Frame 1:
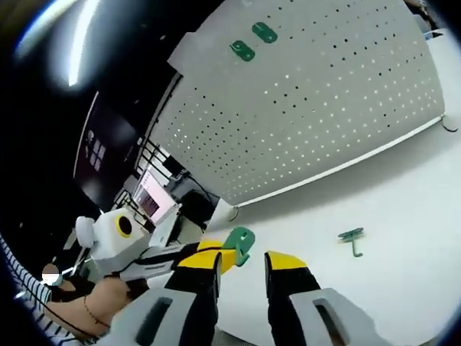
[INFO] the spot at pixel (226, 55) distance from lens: 23.3 centimeters
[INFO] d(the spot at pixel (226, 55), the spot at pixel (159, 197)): 68.5 centimeters
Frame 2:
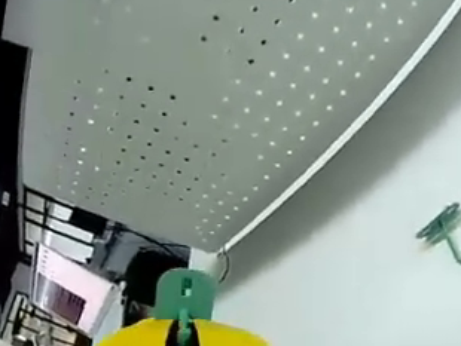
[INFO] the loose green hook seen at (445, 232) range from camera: 20.6 centimeters
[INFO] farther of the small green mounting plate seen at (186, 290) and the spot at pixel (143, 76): the spot at pixel (143, 76)
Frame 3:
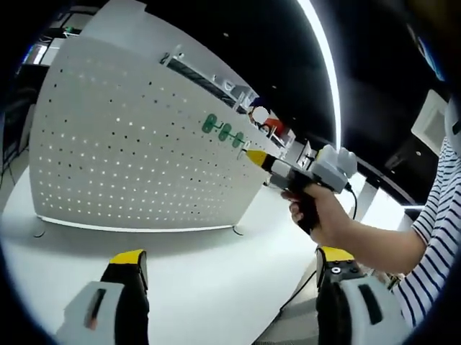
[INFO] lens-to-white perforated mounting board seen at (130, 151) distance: 23.3 centimeters
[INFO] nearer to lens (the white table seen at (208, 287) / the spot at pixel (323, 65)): the white table seen at (208, 287)
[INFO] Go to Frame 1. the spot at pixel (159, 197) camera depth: 73.4 centimeters
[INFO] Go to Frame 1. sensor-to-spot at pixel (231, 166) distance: 42.6 centimeters
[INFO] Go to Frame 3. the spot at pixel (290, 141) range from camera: 482.1 centimeters
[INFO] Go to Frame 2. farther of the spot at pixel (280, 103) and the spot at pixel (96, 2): the spot at pixel (280, 103)
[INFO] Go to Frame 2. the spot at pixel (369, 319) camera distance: 23.8 centimeters
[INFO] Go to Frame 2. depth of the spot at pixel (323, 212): 36.0 centimeters
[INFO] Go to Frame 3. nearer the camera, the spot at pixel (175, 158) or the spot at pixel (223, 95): the spot at pixel (175, 158)
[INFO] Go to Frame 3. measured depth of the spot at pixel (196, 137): 31.3 centimeters
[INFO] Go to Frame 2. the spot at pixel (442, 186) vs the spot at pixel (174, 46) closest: the spot at pixel (442, 186)
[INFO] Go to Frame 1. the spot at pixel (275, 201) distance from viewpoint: 42.1 centimeters
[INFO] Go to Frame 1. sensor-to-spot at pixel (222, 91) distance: 28.9 centimeters
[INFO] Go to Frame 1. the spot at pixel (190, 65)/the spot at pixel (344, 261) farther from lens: the spot at pixel (190, 65)
